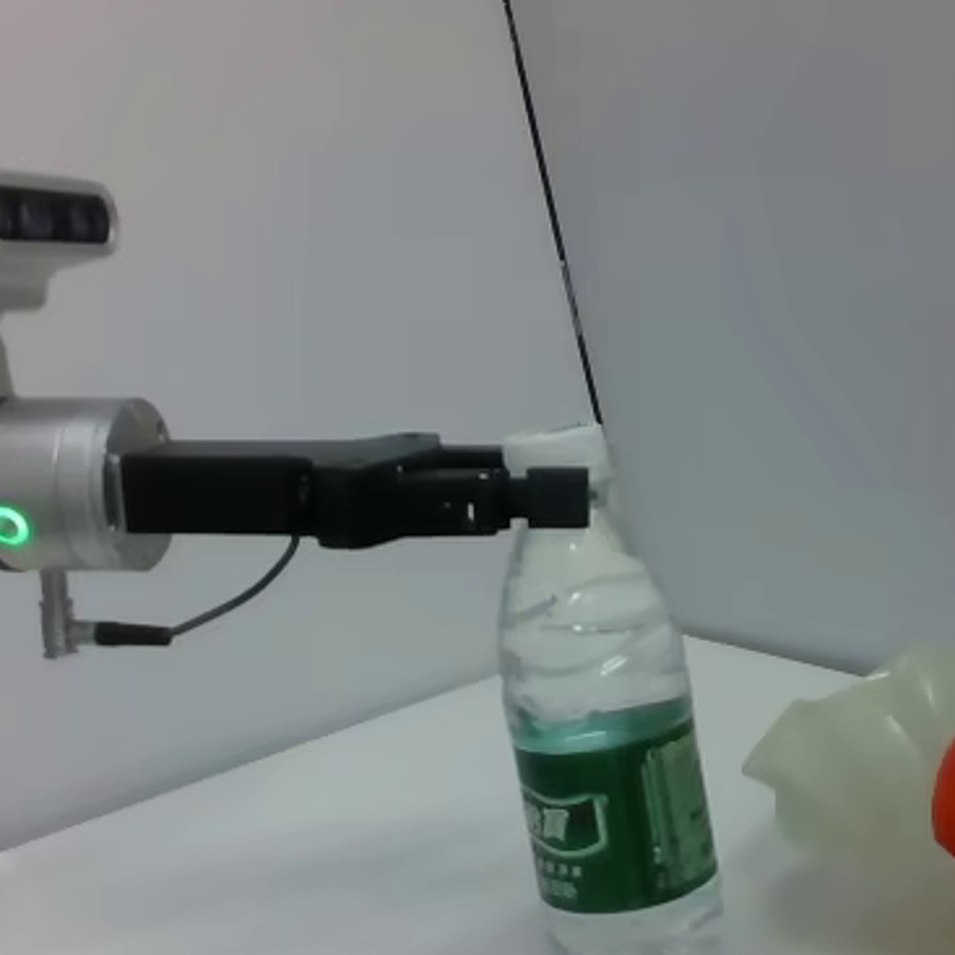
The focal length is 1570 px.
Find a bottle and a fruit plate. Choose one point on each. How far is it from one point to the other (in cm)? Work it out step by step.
Bottle: pixel (594, 670), depth ≈ 48.8 cm
Fruit plate: pixel (849, 761), depth ≈ 59.1 cm
Gap across the image ≈ 10.4 cm
Depth gap = 59.1 - 48.8 = 10.3 cm
Distance = sqrt(gap across the image^2 + depth gap^2) = sqrt(10.4^2 + 10.3^2) = 14.6 cm
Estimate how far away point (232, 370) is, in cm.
86.4
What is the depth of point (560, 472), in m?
0.483
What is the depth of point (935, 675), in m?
0.627
